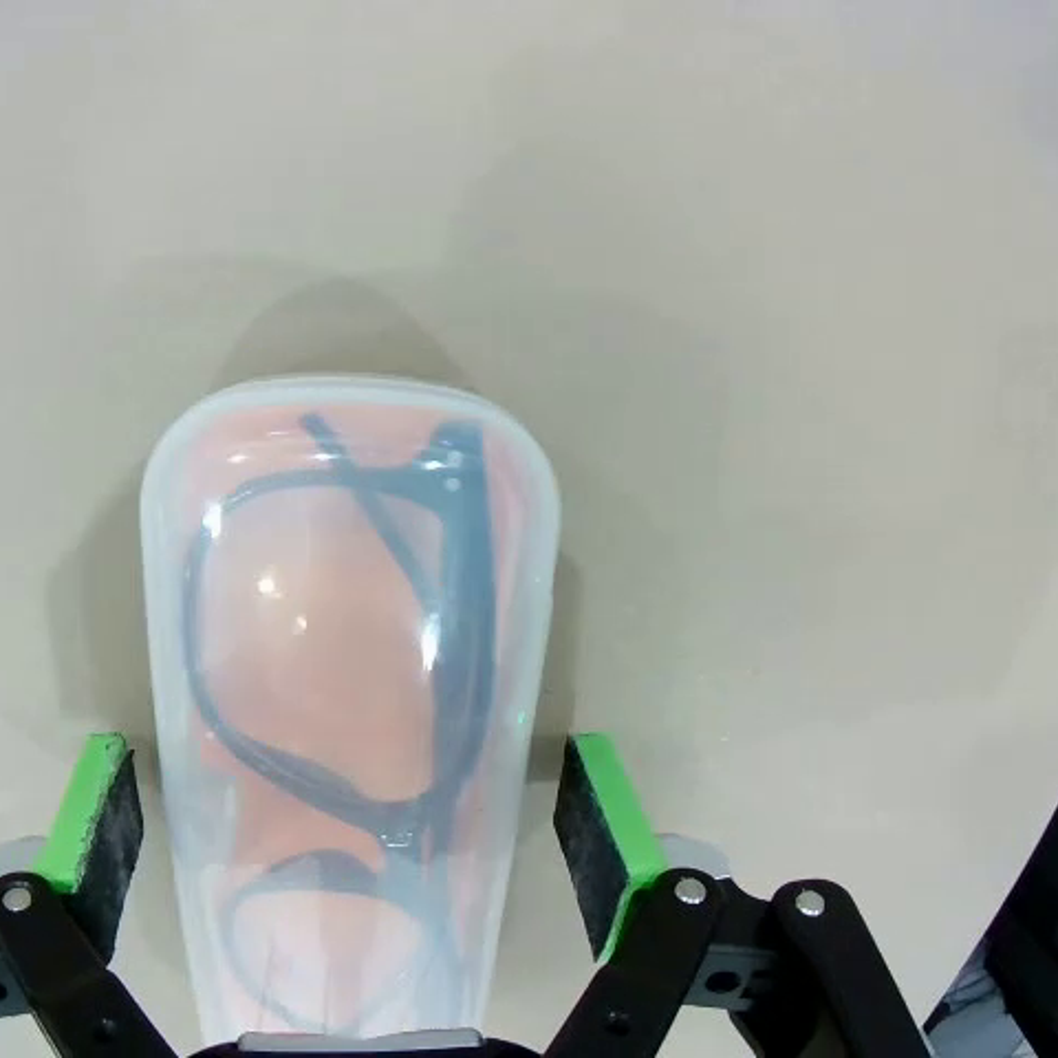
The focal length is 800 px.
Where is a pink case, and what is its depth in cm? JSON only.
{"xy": [349, 618], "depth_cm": 13.1}
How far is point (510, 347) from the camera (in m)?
0.127
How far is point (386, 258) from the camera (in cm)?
12.1
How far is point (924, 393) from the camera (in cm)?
13.6
